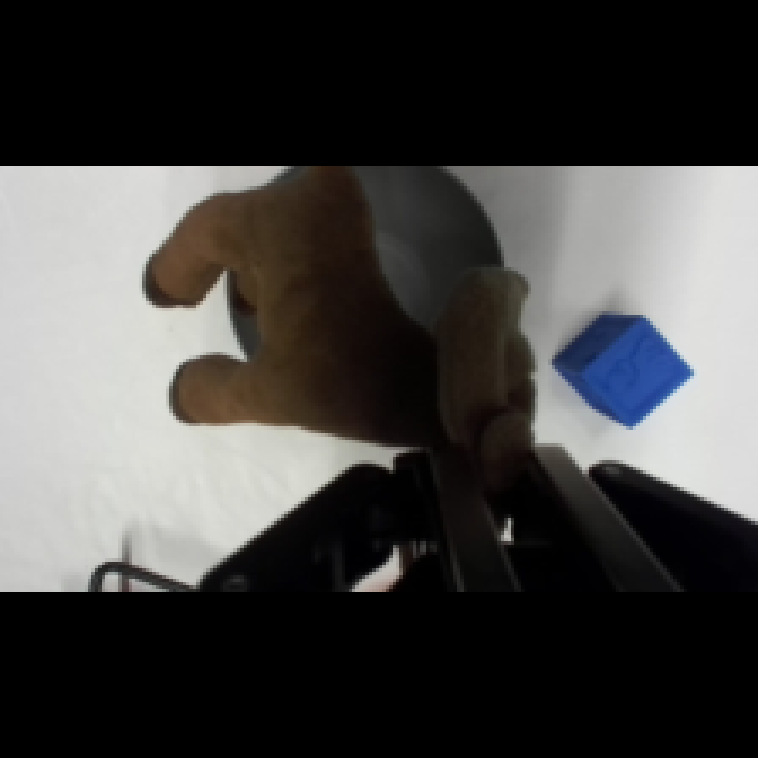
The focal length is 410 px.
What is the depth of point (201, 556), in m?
0.356
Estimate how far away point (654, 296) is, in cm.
32.0
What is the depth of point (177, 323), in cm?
32.1
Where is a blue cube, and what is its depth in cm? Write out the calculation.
Location: (620, 367)
Edges: (589, 329), (656, 405)
Apparent size = sqrt((656 - 589)**2 + (405 - 329)**2) = 101 px
True size ~ 7.0 cm
Distance from the camera = focal length * true size / apparent size = 410 * 7.0 / 101 = 28.4 cm
